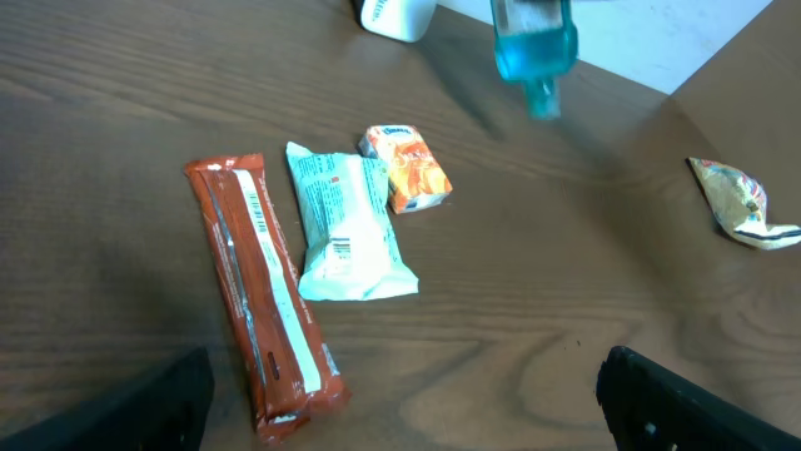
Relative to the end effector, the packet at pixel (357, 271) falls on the left.
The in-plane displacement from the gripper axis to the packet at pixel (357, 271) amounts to 2.7 cm left and 6.2 cm down.
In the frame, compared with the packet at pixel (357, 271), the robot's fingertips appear lower.
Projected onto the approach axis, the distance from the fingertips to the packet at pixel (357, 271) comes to 14.1 cm.
